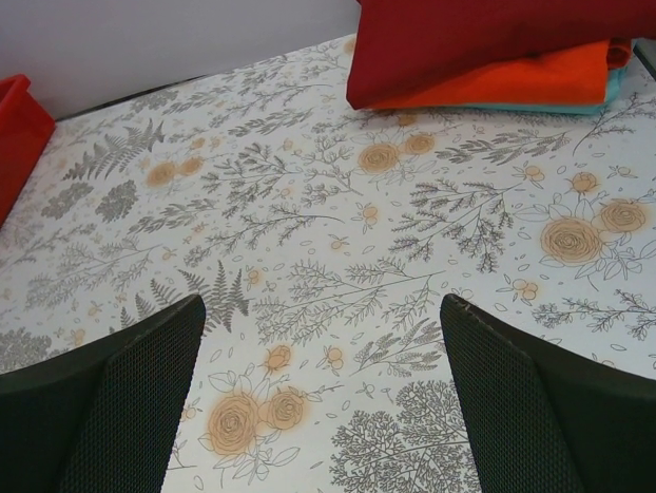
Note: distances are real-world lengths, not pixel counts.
The vector from pixel (2, 176) to pixel (433, 138) has a length of 0.543 m.
A straight line from pixel (568, 228) to pixel (207, 83) would be 0.487 m long.
The camera's distance to pixel (445, 149) comes out to 0.382 m.
